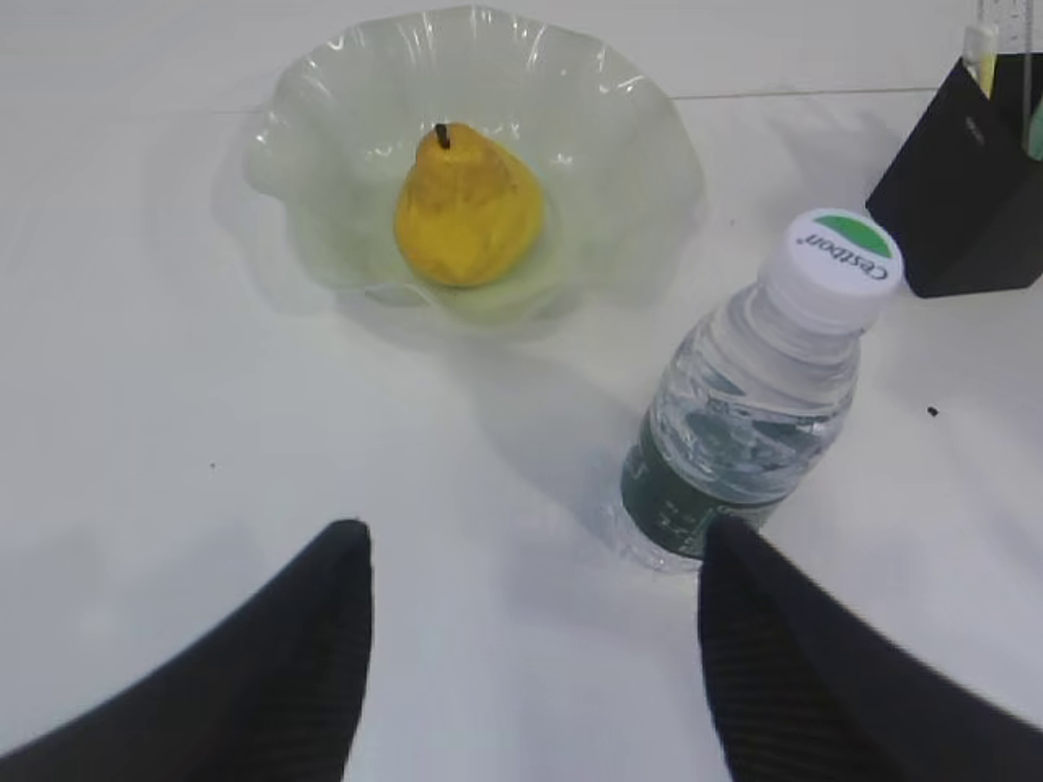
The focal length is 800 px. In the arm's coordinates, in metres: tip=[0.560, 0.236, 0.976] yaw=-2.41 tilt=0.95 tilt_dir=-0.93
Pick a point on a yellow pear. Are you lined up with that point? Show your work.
Yellow pear: at (470, 209)
Where the gripper would land if lowered straight down: (455, 769)
Error right in the image ≈ -0.009 m
Error up in the image ≈ 0.219 m
Image right, in the arm's axes = (cos(yaw), sin(yaw)) = (cos(-2.41), sin(-2.41)) = (-0.744, -0.668)
Image up, in the arm's axes = (-sin(yaw), cos(yaw)) = (0.668, -0.744)
Move = error right × image right + error up × image up = -0.009 × (-0.744, -0.668) + 0.219 × (0.668, -0.744) = (0.153, -0.157) m
New position = tip + move = (0.560, 0.236) + (0.153, -0.157) = (0.713, 0.079) m
Length of the move = √(0.153² + (-0.157)²) = 0.219 m
Lined up (within 0.02 m)? 0.219 ≥ 0.02, so no
